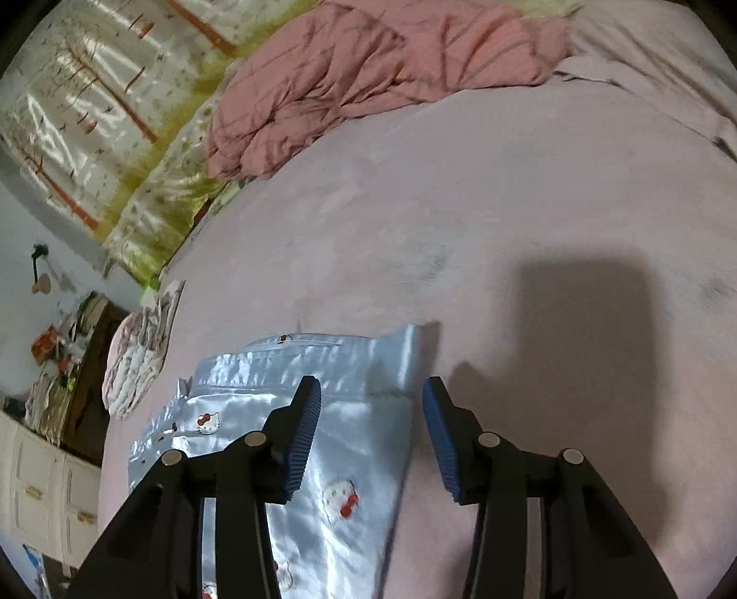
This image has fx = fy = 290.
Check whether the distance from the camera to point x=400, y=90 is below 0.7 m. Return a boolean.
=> True
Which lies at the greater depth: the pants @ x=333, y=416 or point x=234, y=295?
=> Between the pants @ x=333, y=416 and point x=234, y=295, the one lying at greater depth is point x=234, y=295.
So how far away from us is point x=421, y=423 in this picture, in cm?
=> Along the camera's viewing axis, point x=421, y=423 is 13.7 cm out.
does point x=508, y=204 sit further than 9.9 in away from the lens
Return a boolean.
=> False
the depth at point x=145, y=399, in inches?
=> Point x=145, y=399 appears at a camera distance of 18.5 in.
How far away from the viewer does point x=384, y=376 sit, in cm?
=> In this image, the depth of point x=384, y=376 is roughly 16.0 cm.
